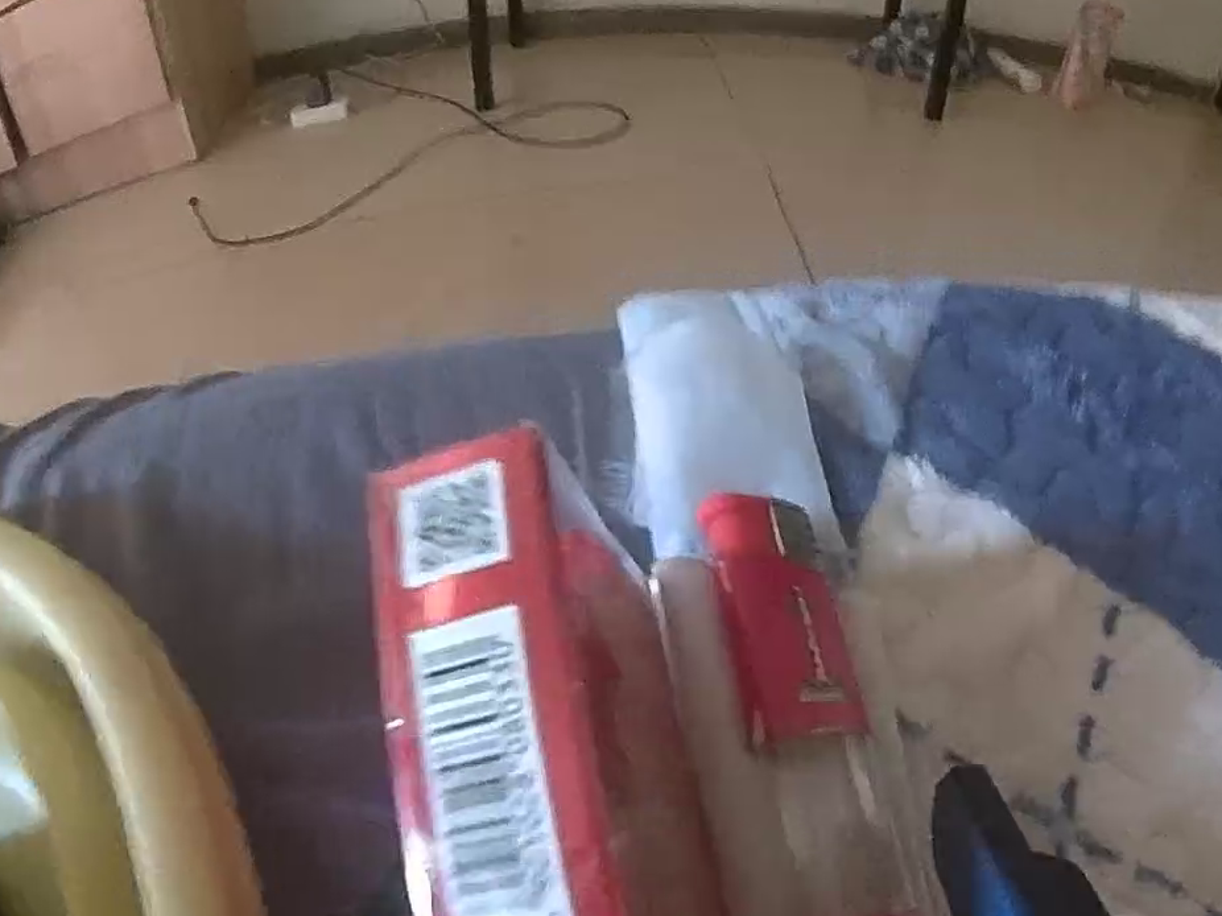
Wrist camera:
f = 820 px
the red lighter at <793, 634> distance from lens ... 123 mm
true length of the red lighter at <793, 634> ... 40 mm
